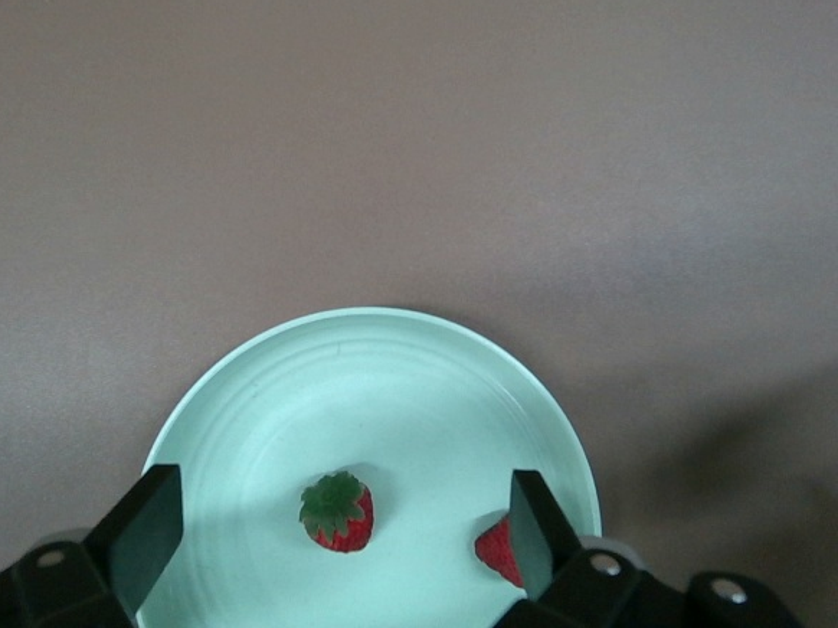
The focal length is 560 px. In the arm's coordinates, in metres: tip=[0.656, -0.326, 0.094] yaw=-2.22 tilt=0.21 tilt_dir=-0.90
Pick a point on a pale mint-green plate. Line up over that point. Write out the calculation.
Pale mint-green plate: pixel (395, 396)
Going straight down, the gripper lands at: (350, 446)
Error right in the image ≈ 0.021 m
Error up in the image ≈ 0.022 m
Image right, in the arm's axes = (cos(yaw), sin(yaw)) = (cos(-2.22), sin(-2.22)) = (-0.605, -0.797)
Image up, in the arm's axes = (-sin(yaw), cos(yaw)) = (0.797, -0.605)
Move = error right × image right + error up × image up = 0.021 × (-0.605, -0.797) + 0.022 × (0.797, -0.605) = (0.005, -0.030) m
Target = tip + move = (0.656, -0.326) + (0.005, -0.030) = (0.661, -0.356) m
Length of the move = √(0.005² + (-0.030)²) = 0.030 m
Lined up before moving (within 0.02 m)? 0.030 ≥ 0.02, so no
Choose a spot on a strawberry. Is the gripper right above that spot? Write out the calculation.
Strawberry: pixel (337, 512)
Going straight down, the gripper lands at: (350, 446)
Error right in the image ≈ -0.005 m
Error up in the image ≈ -0.023 m
Image right, in the arm's axes = (cos(yaw), sin(yaw)) = (cos(-2.22), sin(-2.22)) = (-0.605, -0.797)
Image up, in the arm's axes = (-sin(yaw), cos(yaw)) = (0.797, -0.605)
Move = error right × image right + error up × image up = -0.005 × (-0.605, -0.797) + (-0.023) × (0.797, -0.605) = (-0.015, 0.018) m
Target = tip + move = (0.656, -0.326) + (-0.015, 0.018) = (0.641, -0.308) m
Length of the move = √((-0.015)² + 0.018²) = 0.023 m
Lined up (within 0.02 m)? 0.023 ≥ 0.02, so no
